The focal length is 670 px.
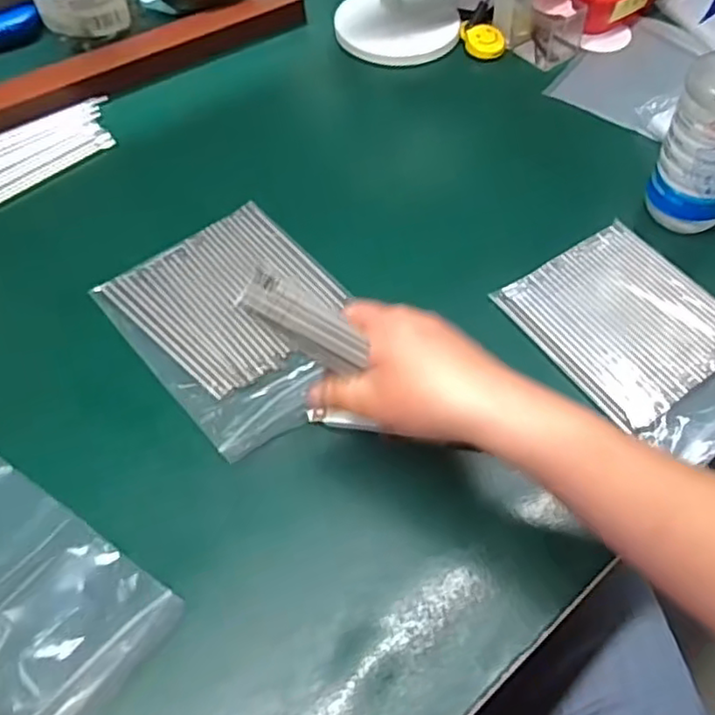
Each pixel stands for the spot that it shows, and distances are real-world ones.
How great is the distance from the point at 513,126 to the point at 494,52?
0.264ft

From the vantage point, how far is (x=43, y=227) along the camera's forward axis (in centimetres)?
76.4

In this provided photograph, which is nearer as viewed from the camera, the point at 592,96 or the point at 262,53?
the point at 592,96

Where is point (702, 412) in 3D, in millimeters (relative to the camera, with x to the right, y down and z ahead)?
(240, 38, 438)

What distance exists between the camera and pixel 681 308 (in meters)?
0.48

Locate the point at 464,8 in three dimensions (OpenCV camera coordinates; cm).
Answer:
(12.6, -40.4, 73.9)

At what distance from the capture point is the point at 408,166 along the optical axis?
0.81m

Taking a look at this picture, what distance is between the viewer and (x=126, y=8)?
2.313 ft

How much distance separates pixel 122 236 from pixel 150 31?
0.23m

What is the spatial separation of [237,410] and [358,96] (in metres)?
0.47

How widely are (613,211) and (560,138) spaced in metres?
0.10

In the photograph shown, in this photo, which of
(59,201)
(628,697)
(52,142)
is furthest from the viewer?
(59,201)

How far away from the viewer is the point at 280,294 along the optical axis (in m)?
0.37

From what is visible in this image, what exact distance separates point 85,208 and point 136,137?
9.7 cm

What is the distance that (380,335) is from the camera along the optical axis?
1.230 feet

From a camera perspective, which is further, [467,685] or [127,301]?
[127,301]

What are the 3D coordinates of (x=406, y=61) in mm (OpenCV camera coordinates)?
(57, -324, 713)

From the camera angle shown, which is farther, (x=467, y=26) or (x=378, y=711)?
(x=467, y=26)

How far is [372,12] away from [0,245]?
0.46m

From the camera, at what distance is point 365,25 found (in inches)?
28.27

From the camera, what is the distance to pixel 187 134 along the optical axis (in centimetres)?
80.4

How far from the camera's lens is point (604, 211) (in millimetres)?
691

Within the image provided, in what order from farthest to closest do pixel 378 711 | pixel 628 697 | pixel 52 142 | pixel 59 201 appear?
pixel 59 201
pixel 52 142
pixel 628 697
pixel 378 711
